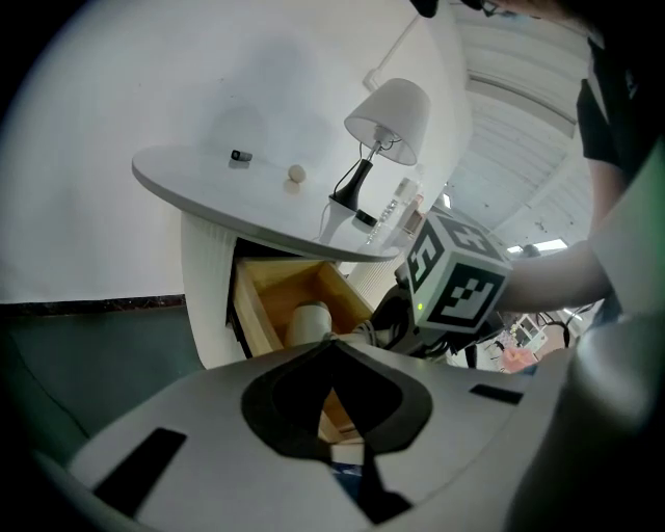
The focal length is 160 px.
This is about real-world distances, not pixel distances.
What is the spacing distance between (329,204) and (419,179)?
33.4 cm

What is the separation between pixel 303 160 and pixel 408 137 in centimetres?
48.8

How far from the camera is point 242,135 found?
1.344 ft

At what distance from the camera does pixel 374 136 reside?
34.8 cm

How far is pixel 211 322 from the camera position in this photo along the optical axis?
0.973 ft

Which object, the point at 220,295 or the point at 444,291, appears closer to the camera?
the point at 444,291

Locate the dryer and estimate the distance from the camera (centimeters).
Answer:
(308,319), 23.4 centimeters

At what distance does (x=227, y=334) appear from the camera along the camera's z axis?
11.43 inches

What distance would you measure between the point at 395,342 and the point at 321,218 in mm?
173

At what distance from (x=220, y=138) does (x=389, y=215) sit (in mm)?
630

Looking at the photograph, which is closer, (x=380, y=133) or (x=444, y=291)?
(x=444, y=291)

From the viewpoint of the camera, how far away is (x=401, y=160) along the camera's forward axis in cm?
41.1

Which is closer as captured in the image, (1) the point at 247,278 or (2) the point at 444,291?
(2) the point at 444,291

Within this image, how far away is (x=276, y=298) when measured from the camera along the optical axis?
1.127 feet

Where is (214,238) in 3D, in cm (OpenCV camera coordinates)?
(-16.6, -3.9, 19.0)

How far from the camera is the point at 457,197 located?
145.84 inches

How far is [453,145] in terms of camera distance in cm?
125.6

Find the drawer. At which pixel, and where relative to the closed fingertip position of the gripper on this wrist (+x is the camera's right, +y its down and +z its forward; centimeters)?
(272, 296), offset (-14.2, 1.8, 23.2)

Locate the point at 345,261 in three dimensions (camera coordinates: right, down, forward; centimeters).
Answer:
(1.3, -0.4, 14.3)
